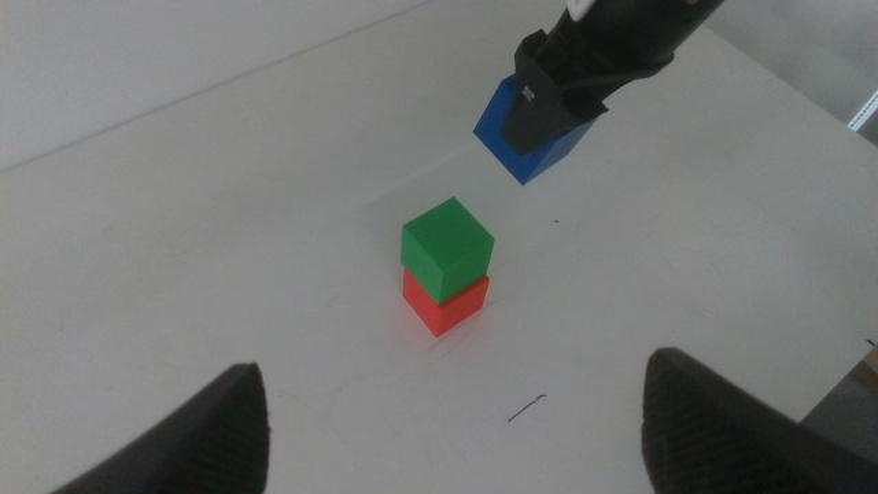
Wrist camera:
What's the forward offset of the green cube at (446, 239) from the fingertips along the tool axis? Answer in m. about 0.322 m
